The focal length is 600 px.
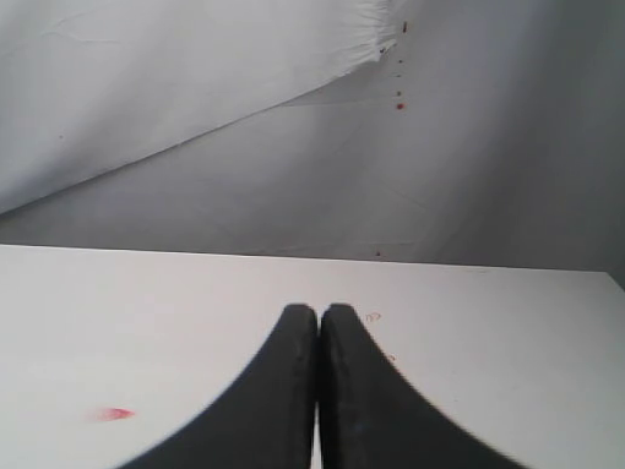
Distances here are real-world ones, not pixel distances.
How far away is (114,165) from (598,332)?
54.1cm

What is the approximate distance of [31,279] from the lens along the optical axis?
633 millimetres

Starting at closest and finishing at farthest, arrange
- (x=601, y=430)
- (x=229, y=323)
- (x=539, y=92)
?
(x=601, y=430) → (x=229, y=323) → (x=539, y=92)

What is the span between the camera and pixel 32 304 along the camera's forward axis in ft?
1.932

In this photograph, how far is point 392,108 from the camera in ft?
2.258

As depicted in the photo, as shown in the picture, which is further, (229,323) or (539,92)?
(539,92)

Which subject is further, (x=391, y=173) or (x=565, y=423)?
(x=391, y=173)

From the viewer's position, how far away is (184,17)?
62.8cm

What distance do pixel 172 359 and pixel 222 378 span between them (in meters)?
0.052

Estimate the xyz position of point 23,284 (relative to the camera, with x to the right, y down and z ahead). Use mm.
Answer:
(-295, 51, 624)

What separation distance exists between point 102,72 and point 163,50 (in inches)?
2.77

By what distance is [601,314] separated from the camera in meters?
0.619

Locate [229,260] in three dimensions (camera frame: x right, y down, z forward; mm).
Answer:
(-95, 30, 698)

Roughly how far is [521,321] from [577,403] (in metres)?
0.122

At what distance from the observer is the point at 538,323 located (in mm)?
593

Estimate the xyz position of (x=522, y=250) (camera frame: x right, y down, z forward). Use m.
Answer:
(0.265, 0.020, 0.767)

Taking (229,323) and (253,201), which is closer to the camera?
(229,323)

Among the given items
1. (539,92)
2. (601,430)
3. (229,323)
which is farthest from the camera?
(539,92)

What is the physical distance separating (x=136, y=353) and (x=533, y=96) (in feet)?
1.660

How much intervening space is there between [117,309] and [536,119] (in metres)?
0.504

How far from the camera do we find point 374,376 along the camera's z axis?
3.43 inches

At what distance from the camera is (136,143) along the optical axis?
0.687 meters

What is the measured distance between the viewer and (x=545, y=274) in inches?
27.35
